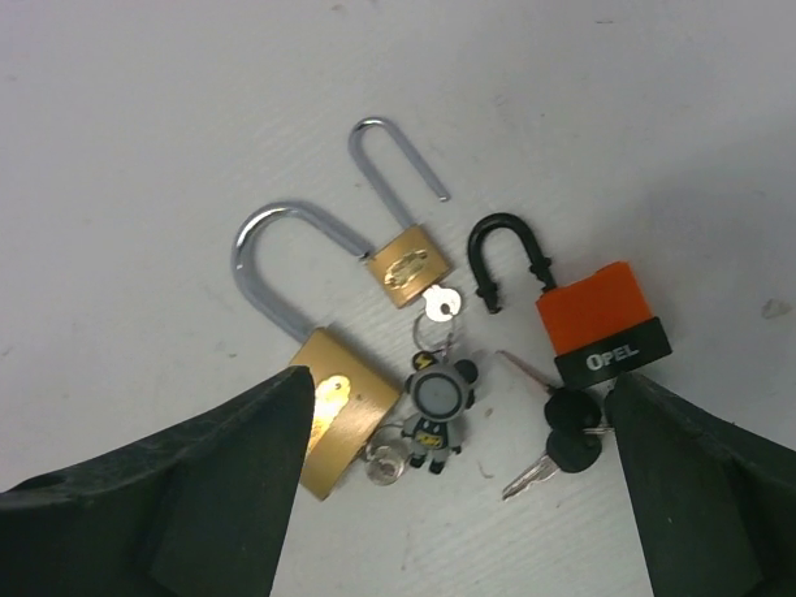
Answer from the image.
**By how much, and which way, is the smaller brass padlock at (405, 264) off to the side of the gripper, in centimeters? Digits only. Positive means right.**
-2.7

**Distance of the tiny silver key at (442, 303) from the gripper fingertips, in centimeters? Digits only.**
11.1

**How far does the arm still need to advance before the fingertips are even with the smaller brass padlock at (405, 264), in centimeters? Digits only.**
9.6

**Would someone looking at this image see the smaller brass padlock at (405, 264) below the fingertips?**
Nope.

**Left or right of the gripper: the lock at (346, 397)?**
left

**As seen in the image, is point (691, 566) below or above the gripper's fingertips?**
Below.

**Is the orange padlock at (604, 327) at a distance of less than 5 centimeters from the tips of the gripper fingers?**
Nope.

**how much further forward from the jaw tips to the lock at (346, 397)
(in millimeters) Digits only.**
54

